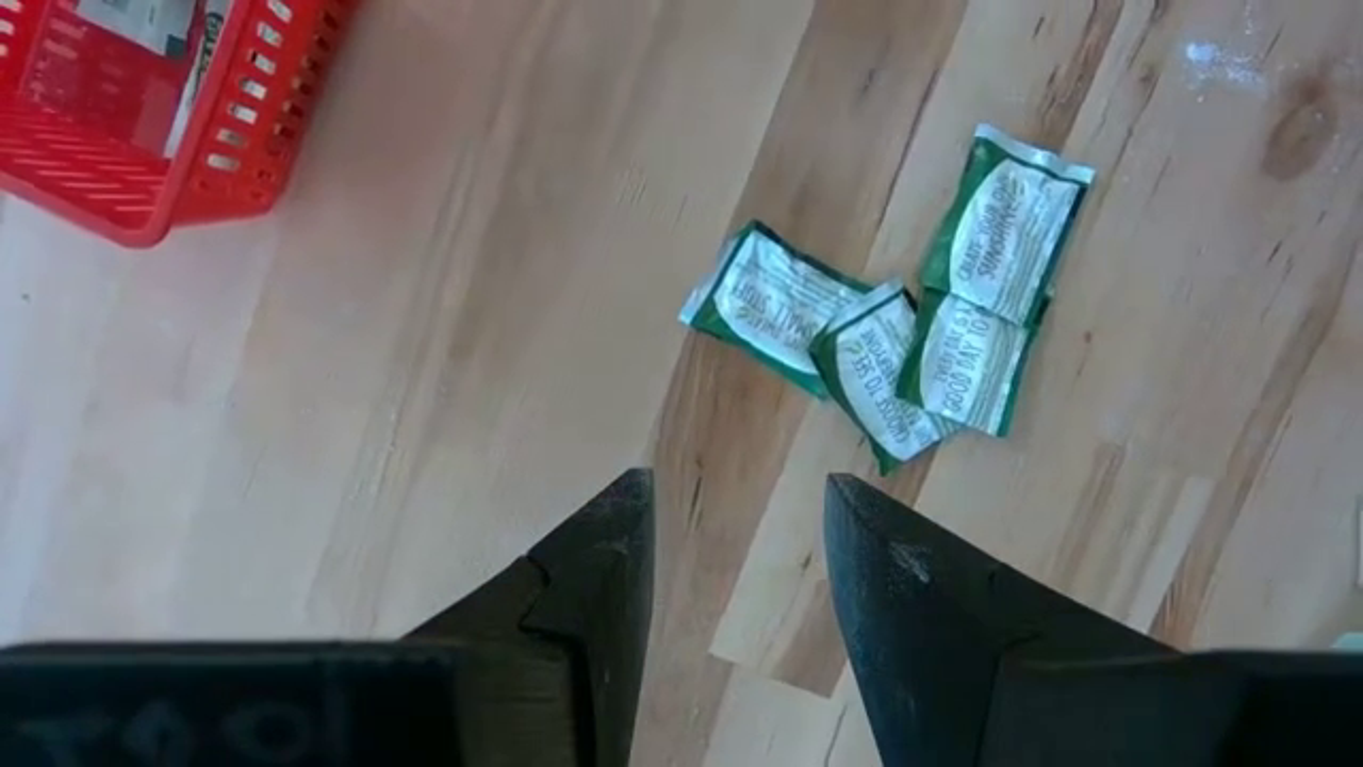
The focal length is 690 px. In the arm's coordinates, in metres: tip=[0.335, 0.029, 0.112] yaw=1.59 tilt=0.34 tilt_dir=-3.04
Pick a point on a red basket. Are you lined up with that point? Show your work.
Red basket: at (88, 86)
Going straight down, the gripper lands at: (730, 446)
Offset right in the image: about -0.200 m
Offset up in the image: about 0.115 m
Image right, in the arm's axes = (cos(yaw), sin(yaw)) = (cos(1.59), sin(1.59)) = (-0.019, 1.000)
Image up, in the arm's axes = (-sin(yaw), cos(yaw)) = (-1.000, -0.019)
Move = offset right * image right + offset up * image up = -0.200 * (-0.019, 1.000) + 0.115 * (-1.000, -0.019) = (-0.111, -0.202) m
New position = tip + move = (0.335, 0.029) + (-0.111, -0.202) = (0.224, -0.173) m
Distance to move = sqrt((-0.111)^2 + (-0.202)^2) = 0.230 m
Lined up (within 0.02 m)? 0.230 >= 0.02, so no
